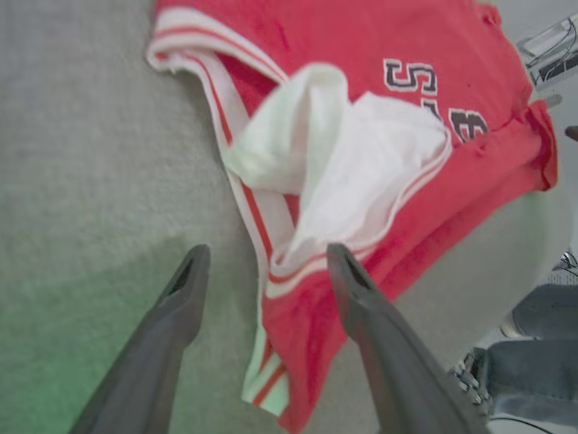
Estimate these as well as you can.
**Question:** Identify whichever of the point at x=226, y=114 and the point at x=33, y=287 lies farther from the camera.
**Answer:** point at x=226, y=114

**Question:** From where the camera sits, does the point at x=163, y=56 lie nearer than the point at x=440, y=289?
**Answer:** yes

**Question:** Length of the straight line joining the point at x=226, y=114 and the point at x=440, y=289? In centimetres, please.
**Answer:** 18.9

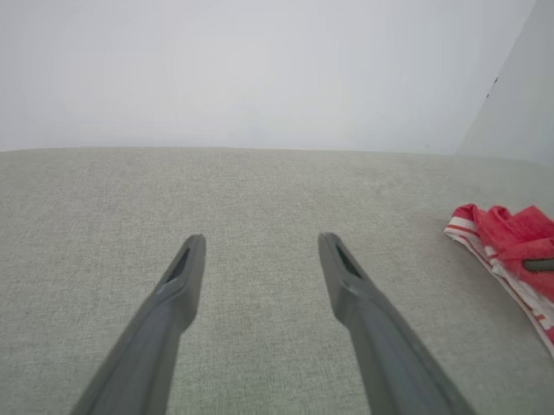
**Question:** Identify whichever of the point at x=328, y=224 and the point at x=133, y=265 lies farther from the camera.
**Answer:** point at x=328, y=224

**Question:** From where the camera sits, does the point at x=220, y=143 lie nearer than the point at x=317, y=184?
**Answer:** no

**Question:** Length of the straight line joining the point at x=317, y=184 and the point at x=328, y=224? In centimetres, please.
**Answer:** 7.9

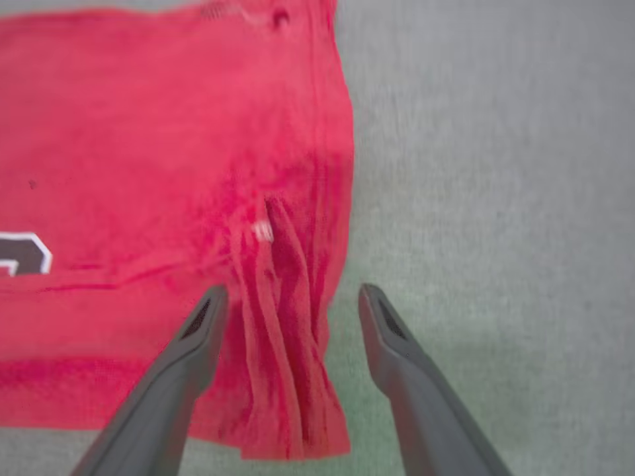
**Question:** From where the camera sits, does the point at x=230, y=186 lie nearer than the point at x=350, y=58?
**Answer:** yes

**Question:** Length of the straight line joining the point at x=340, y=131 and the point at x=36, y=412? In centimetres, please.
**Answer:** 19.5

